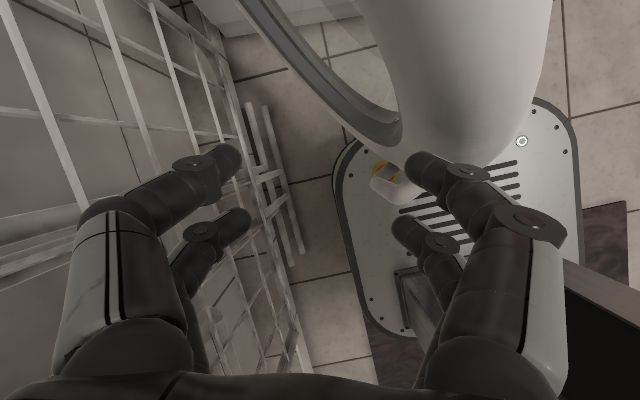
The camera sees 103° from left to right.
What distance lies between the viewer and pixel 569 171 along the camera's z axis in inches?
18.95

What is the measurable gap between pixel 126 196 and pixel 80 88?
15.84 inches

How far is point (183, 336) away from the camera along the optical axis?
0.048m

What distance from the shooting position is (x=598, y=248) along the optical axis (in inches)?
29.98

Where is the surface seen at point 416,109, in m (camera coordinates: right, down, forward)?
(0.049, -0.046, 0.130)

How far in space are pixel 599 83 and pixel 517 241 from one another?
3.241ft

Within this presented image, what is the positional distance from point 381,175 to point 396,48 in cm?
19.5

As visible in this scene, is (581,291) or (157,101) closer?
(581,291)

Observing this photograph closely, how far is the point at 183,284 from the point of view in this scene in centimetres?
9.7

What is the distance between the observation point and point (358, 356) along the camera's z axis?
0.841m

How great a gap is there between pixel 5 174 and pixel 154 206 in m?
0.297

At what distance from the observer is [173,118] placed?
556 mm

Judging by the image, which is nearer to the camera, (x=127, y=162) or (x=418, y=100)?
(x=418, y=100)

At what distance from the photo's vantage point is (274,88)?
27.49 inches

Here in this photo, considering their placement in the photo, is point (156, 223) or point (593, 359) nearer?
point (156, 223)

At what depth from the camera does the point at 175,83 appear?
9.92 inches

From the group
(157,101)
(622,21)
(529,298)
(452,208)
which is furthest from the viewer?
(622,21)

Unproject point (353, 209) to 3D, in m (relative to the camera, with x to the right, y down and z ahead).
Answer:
(0.065, 0.018, 0.499)

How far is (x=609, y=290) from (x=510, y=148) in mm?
255

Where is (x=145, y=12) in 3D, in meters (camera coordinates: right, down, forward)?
(-0.367, -0.395, 0.542)

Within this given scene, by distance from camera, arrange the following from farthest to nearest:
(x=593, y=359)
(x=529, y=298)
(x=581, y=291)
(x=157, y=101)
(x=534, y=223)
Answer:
1. (x=157, y=101)
2. (x=581, y=291)
3. (x=593, y=359)
4. (x=534, y=223)
5. (x=529, y=298)

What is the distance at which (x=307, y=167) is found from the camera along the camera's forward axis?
73.5 centimetres

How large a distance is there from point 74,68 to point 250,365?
0.683 m
